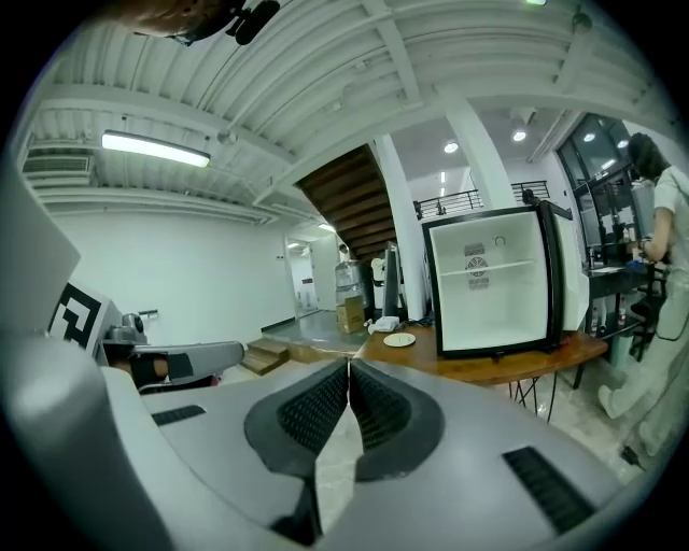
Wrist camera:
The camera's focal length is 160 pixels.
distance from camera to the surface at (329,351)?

244.3 centimeters

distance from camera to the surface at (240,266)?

366.7 centimeters

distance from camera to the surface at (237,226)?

360.9 centimeters

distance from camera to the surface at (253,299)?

389.3 centimeters

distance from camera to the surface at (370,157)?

242.1 centimeters

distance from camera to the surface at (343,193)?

324.3 centimeters

